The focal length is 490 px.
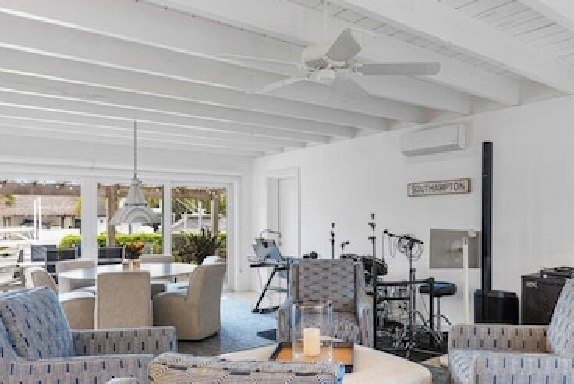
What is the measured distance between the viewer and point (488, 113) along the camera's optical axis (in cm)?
480

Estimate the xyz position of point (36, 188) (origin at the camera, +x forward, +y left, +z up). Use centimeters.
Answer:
(702, 337, 4)

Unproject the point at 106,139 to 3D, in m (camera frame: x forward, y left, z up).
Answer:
(7.07, 2.46, 0.71)

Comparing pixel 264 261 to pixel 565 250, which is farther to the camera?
pixel 264 261

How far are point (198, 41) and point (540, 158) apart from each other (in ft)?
10.4

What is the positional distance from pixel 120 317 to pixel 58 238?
10.0 ft

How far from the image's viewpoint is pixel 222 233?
858cm

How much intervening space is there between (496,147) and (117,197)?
5.50m

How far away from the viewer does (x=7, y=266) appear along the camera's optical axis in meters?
6.79

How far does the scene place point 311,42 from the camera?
3068 millimetres

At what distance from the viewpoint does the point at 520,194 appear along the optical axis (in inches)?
176

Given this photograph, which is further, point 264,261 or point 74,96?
point 264,261

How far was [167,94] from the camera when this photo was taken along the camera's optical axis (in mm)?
4335

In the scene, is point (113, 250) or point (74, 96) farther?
point (113, 250)

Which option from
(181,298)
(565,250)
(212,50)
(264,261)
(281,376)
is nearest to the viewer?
(281,376)

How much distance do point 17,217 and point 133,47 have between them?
434 centimetres

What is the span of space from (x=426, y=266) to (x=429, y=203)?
746 mm

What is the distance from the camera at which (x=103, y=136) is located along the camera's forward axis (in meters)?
6.77

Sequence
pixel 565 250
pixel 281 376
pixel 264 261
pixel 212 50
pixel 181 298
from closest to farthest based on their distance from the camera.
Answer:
pixel 281 376
pixel 212 50
pixel 565 250
pixel 181 298
pixel 264 261

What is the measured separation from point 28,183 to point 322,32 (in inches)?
213

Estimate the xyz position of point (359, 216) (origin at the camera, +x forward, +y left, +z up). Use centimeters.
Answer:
(630, -95, -32)

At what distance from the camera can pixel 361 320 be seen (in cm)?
401

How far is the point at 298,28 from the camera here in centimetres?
298
